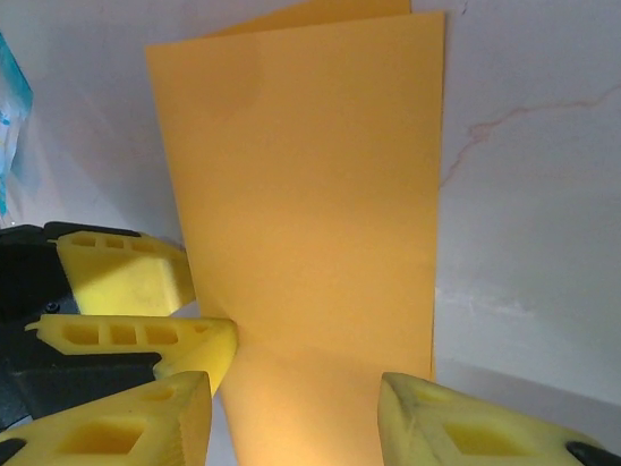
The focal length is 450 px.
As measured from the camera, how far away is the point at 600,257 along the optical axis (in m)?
0.09

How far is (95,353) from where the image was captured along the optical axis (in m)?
0.12

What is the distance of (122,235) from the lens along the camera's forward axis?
0.20m

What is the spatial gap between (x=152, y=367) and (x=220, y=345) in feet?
0.11

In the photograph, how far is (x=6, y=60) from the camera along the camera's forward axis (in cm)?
28.0

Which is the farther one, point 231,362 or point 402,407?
point 231,362

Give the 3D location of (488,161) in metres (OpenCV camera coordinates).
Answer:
(0.038, -0.015, 0.096)

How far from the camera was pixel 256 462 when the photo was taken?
0.677 ft

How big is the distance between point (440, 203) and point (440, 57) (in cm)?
3.3

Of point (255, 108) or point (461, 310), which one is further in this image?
point (255, 108)

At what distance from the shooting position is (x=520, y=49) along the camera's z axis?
0.09 metres

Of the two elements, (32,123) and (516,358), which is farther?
(32,123)

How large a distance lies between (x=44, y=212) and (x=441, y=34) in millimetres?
350

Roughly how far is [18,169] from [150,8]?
27.1 cm

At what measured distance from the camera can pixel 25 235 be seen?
0.17 m

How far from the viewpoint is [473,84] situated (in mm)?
93

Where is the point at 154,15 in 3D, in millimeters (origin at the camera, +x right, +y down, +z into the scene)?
(-57, -79, 158)

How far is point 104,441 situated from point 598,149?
0.329 feet

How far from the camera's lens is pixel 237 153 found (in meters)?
0.14

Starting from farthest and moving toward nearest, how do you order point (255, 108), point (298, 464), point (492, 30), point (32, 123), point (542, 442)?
point (32, 123)
point (298, 464)
point (255, 108)
point (492, 30)
point (542, 442)

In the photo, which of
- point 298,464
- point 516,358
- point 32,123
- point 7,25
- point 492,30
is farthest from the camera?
point 32,123

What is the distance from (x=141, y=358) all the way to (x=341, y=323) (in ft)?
0.20

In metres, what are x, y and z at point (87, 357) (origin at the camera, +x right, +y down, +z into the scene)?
(-0.062, 0.035, 0.121)
